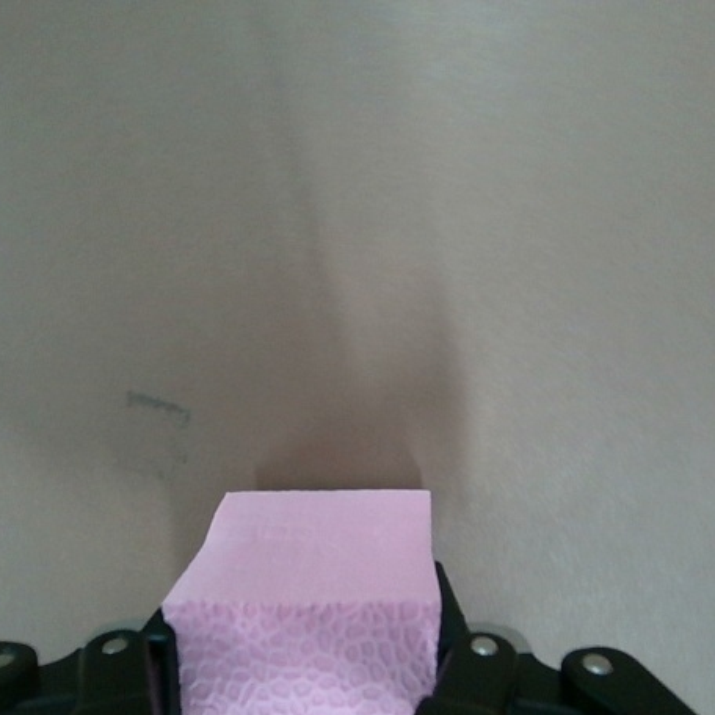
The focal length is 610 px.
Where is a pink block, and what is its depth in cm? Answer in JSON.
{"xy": [304, 612], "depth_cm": 11.8}
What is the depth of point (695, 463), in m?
0.172
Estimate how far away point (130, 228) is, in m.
0.172
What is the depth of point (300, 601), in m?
0.120
